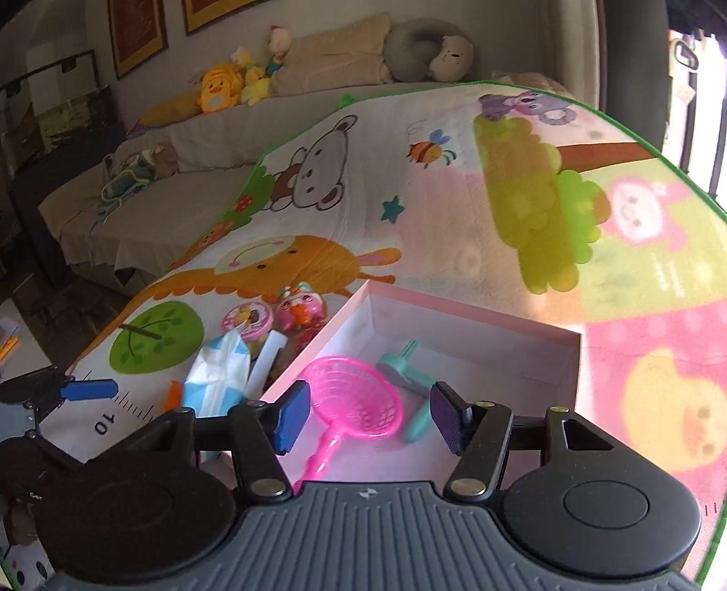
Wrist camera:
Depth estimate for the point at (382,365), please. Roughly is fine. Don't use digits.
Twenty-nine centimetres.
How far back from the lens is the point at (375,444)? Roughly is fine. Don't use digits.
Twenty-five centimetres.
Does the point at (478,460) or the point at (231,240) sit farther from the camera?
The point at (231,240).
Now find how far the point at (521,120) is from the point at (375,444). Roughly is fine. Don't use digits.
Forty-five centimetres.
